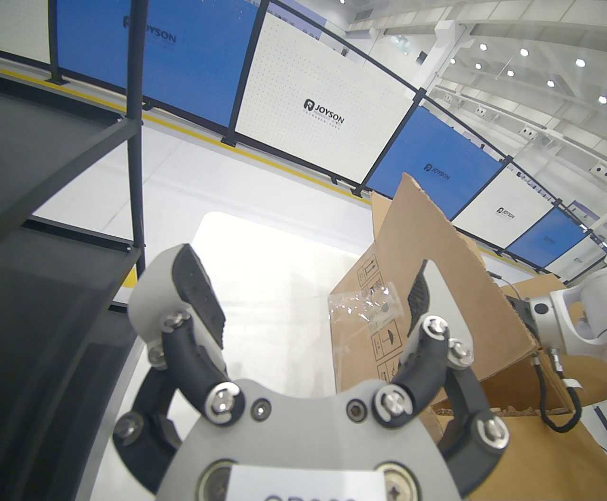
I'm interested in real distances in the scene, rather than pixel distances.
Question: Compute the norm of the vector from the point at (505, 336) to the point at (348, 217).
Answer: 215.1 cm

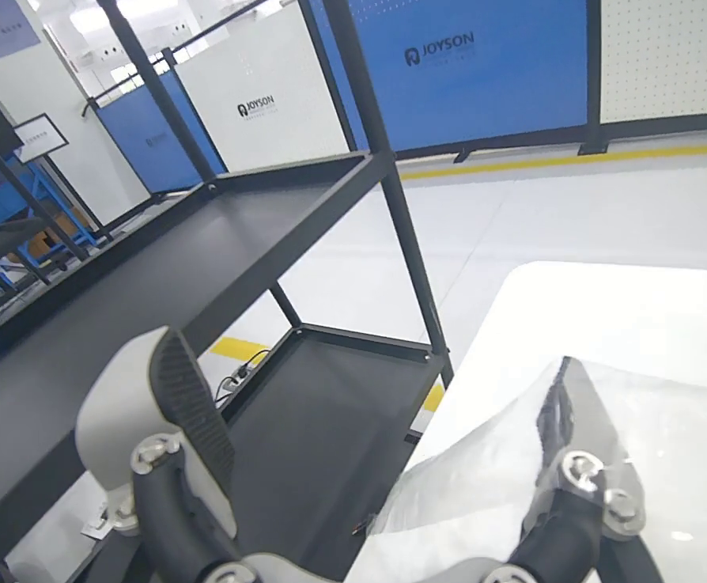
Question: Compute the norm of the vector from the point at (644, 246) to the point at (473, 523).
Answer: 146.5 cm

